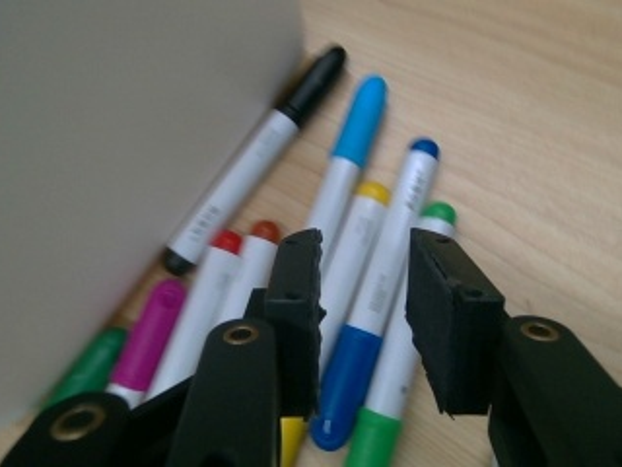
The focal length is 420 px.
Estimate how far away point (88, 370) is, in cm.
17.6
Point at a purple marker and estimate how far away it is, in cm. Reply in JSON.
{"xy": [135, 368], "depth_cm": 17.2}
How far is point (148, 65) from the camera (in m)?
0.127
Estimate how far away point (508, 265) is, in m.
0.181
